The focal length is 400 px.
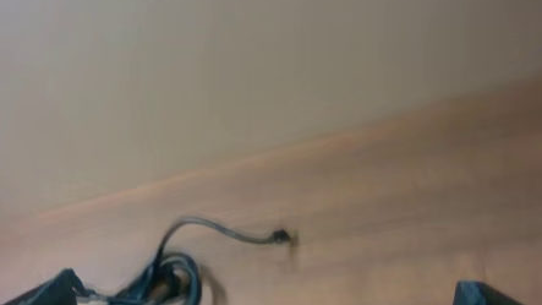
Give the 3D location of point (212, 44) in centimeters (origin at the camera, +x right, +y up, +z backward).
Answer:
(-8.5, 15.5, -57.3)

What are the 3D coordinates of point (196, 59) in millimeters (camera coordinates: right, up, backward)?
(-111, 138, -587)

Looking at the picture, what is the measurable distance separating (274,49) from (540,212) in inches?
14.86

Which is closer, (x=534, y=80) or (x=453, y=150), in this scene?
(x=453, y=150)

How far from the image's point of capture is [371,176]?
1.640 ft

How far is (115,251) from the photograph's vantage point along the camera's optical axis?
0.562 m

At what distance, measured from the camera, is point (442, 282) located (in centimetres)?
34.4

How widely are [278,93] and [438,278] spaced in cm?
35.4

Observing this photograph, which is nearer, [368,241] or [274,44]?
[368,241]

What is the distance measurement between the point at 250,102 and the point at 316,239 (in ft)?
0.855

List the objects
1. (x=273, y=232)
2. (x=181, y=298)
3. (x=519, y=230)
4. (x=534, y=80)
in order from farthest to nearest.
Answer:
(x=534, y=80) > (x=273, y=232) > (x=181, y=298) > (x=519, y=230)

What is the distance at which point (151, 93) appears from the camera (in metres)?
0.624

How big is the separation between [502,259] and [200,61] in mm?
453

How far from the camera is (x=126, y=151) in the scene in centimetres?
68.6

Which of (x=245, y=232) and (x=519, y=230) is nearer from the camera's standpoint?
(x=519, y=230)

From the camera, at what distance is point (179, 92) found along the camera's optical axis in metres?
0.618

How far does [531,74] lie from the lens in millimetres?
555

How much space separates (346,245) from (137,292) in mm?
236

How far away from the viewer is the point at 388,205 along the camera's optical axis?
1.466 feet

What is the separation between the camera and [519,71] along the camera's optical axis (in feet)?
1.824

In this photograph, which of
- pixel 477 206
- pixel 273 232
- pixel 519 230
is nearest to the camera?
pixel 519 230

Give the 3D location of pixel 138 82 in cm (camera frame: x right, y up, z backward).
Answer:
(-20.5, 10.8, -61.5)

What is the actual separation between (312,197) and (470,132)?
21.7 centimetres
